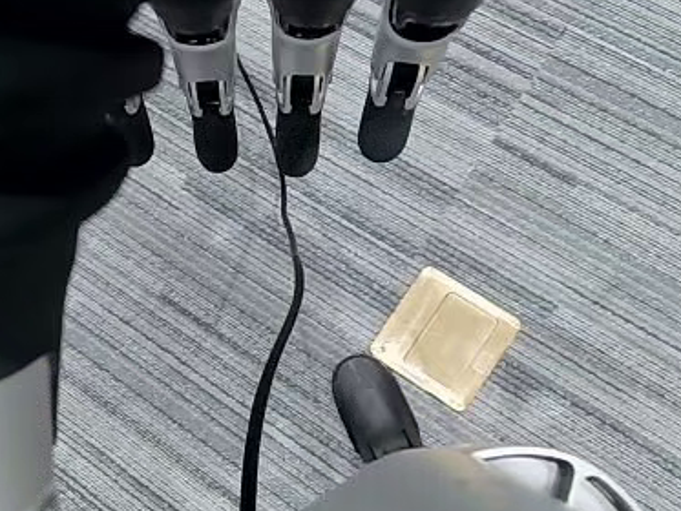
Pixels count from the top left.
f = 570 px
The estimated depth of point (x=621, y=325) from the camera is 62.7 centimetres.
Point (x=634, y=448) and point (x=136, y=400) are 50.7 centimetres apart.
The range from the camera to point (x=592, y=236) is 64.3 centimetres.
